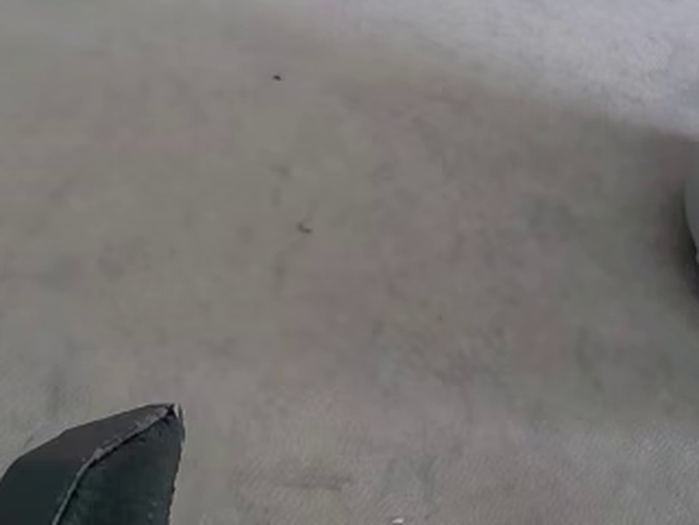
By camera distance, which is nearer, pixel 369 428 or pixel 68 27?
pixel 369 428

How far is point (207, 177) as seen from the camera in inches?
6.42

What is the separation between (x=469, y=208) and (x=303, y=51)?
57 mm

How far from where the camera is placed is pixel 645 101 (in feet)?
0.725

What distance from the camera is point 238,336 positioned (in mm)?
138

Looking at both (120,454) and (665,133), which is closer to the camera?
(120,454)

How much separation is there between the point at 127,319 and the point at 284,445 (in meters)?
0.033

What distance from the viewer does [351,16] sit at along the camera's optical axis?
215 millimetres

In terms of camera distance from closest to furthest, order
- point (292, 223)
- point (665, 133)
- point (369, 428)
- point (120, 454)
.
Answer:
point (120, 454), point (369, 428), point (292, 223), point (665, 133)

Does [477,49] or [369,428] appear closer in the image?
[369,428]

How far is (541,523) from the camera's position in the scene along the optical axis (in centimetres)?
12.4

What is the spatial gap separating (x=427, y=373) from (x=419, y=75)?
89 mm

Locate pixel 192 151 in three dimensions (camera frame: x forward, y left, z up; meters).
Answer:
(0.167, 0.030, 0.021)

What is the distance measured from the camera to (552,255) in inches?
6.66

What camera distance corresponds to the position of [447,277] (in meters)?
0.158

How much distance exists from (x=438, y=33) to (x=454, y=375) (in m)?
0.109

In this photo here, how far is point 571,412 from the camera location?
14.1 cm

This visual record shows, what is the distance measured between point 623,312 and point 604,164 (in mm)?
47

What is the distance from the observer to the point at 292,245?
15.5 centimetres

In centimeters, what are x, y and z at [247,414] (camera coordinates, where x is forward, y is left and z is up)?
(12.7, 1.5, -2.3)

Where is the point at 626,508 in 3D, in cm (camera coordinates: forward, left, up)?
(13.0, -4.3, -3.9)

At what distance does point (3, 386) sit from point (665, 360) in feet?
0.372

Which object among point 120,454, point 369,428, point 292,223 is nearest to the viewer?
point 120,454
